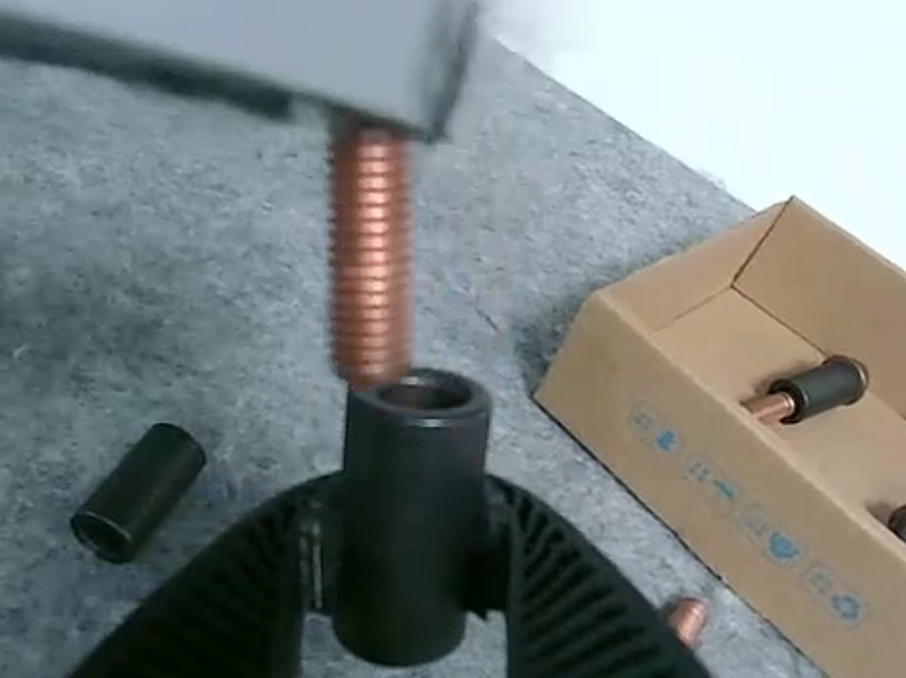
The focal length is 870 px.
> Hit the spare sleeve at pixel (138,489) from its left side, as seen in the image: would it move toward the picture's middle?
Yes
> If you average the pixel positions of the black sleeve at pixel (414,456) and the spare sleeve at pixel (138,489), is the result to the right or left of the spare sleeve at pixel (138,489)?
Right
